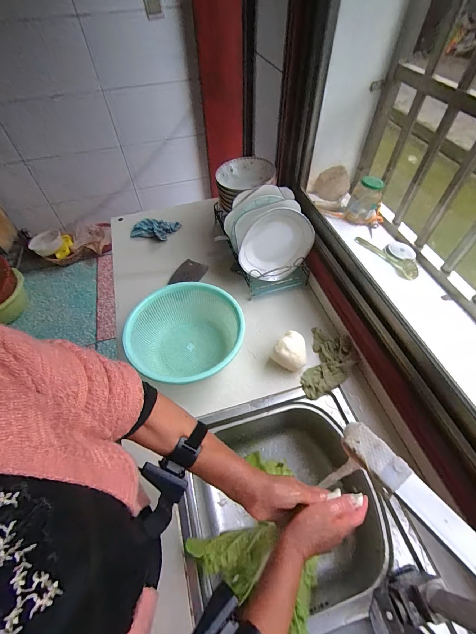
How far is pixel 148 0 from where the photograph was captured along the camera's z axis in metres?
1.301

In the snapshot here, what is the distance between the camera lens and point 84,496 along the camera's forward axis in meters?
0.239

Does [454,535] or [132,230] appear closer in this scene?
[454,535]

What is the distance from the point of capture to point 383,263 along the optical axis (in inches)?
30.59

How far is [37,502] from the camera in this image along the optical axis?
199 millimetres

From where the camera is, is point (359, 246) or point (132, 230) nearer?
point (359, 246)

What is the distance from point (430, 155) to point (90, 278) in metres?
1.941

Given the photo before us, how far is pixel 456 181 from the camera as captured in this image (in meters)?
0.669

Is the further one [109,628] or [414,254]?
[414,254]

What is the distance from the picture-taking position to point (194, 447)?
41.8cm

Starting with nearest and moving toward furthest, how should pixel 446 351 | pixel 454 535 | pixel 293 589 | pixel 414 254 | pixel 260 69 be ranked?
pixel 293 589 → pixel 454 535 → pixel 446 351 → pixel 414 254 → pixel 260 69

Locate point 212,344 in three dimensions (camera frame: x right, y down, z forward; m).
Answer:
(-0.067, 0.073, 0.756)

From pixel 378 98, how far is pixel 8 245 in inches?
88.23

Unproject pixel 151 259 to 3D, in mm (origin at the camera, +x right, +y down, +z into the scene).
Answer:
(-296, -196, 979)

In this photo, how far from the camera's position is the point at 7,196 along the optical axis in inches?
69.73

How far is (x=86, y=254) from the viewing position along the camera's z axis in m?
1.989

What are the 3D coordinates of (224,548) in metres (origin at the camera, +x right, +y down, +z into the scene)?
(-0.023, 0.379, 0.471)

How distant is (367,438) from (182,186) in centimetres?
218.1

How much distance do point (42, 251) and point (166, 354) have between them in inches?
66.95

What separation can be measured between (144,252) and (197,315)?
0.378 meters

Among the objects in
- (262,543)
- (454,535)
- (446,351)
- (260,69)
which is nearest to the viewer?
(262,543)

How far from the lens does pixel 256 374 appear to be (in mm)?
718

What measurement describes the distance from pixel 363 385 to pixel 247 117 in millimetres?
1362
